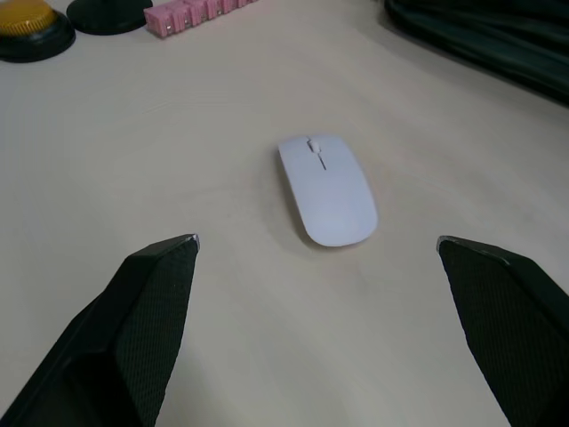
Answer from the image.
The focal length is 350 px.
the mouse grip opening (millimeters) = 57
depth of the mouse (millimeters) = 260
